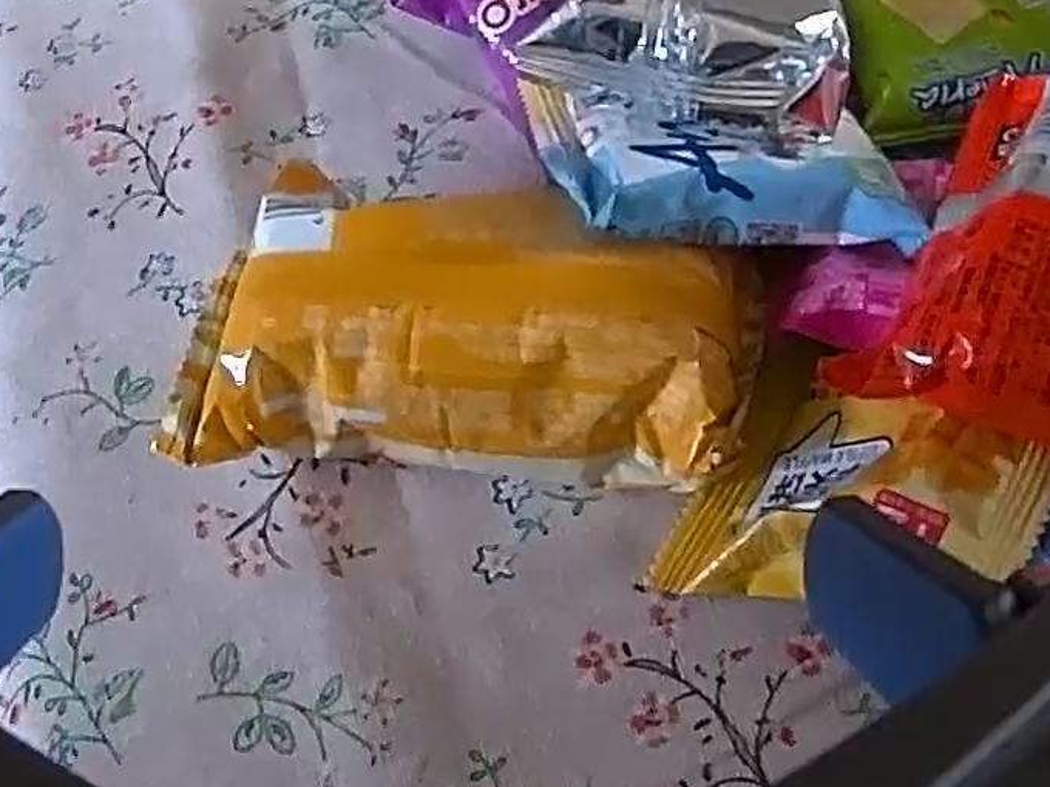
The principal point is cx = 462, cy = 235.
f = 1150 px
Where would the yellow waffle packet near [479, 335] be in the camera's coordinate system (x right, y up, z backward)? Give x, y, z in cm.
(0.9, -2.1, -22.6)
